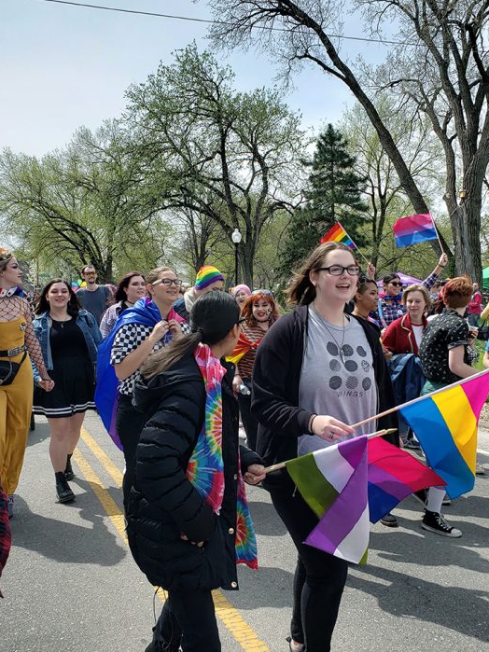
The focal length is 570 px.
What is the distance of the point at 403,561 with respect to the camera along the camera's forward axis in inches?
162

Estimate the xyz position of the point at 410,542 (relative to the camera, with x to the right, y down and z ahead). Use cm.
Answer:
(127, 166, 445)

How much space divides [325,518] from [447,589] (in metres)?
1.79

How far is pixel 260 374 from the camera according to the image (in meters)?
2.66

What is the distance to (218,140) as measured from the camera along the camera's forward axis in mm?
28690

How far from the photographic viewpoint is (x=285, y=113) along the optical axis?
1143 inches

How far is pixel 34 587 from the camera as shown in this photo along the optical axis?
12.4ft

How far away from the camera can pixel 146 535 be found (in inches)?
82.9

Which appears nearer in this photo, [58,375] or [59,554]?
[59,554]

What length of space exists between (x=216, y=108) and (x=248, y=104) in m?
1.65

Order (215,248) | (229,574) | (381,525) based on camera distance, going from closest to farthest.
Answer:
(229,574)
(381,525)
(215,248)

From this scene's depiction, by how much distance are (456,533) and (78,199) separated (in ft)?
130

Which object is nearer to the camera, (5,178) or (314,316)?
(314,316)

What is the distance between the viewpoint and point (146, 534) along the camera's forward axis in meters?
2.10

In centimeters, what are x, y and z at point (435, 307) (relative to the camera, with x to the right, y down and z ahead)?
(267, -27, 791)

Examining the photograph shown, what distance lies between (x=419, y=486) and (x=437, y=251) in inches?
759

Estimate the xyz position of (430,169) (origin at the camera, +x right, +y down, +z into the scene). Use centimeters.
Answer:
(1186, -1000, 3554)

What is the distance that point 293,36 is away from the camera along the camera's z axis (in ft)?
58.6

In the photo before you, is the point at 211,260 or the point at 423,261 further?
the point at 211,260

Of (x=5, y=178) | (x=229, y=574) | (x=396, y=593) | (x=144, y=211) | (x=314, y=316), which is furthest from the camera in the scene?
(x=5, y=178)

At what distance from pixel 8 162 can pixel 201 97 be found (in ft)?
60.3

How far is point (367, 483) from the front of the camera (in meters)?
2.58

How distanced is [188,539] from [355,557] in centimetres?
72
